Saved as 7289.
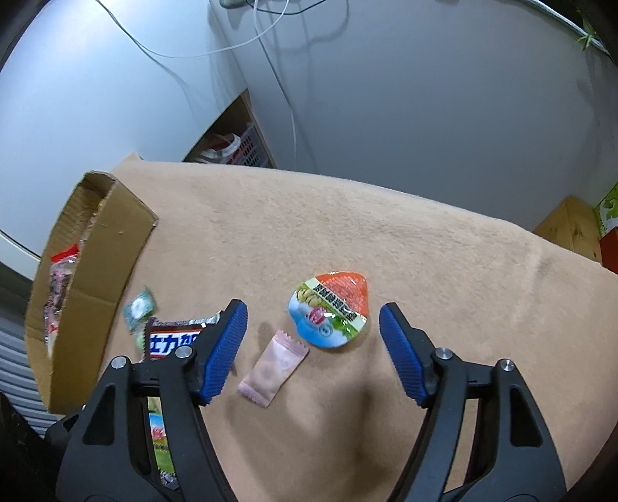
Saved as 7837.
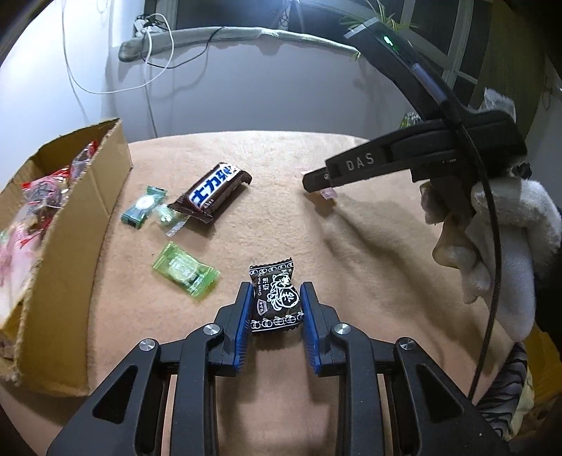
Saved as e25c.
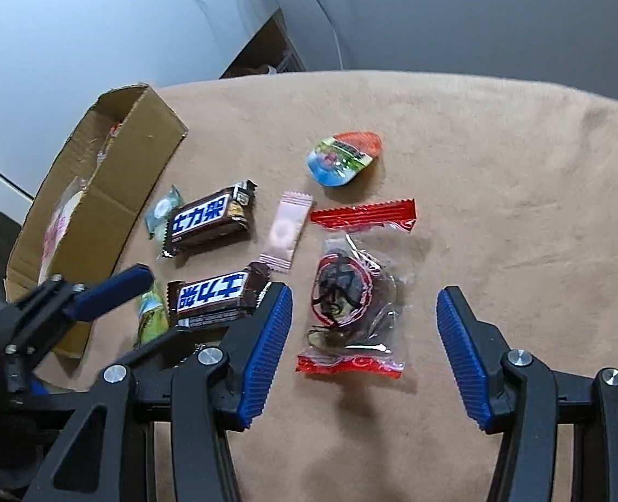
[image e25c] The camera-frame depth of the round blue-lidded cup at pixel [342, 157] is 184 mm.
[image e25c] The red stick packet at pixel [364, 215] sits 161 mm from the camera.
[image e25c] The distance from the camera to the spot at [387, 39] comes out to 592 mm.
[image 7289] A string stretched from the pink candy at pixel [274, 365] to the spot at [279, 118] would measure 674 mm.
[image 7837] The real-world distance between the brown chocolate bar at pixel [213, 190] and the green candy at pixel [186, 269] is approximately 70 mm.
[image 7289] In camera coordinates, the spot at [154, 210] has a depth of 208 mm.
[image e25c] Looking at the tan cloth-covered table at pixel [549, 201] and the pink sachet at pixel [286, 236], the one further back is the pink sachet.
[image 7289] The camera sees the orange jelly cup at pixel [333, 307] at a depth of 120 mm.
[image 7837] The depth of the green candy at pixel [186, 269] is 136 mm.
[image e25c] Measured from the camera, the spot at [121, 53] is 401 mm away.
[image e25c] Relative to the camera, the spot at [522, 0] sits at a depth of 354 mm.
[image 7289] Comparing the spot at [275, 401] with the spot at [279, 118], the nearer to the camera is the spot at [275, 401].
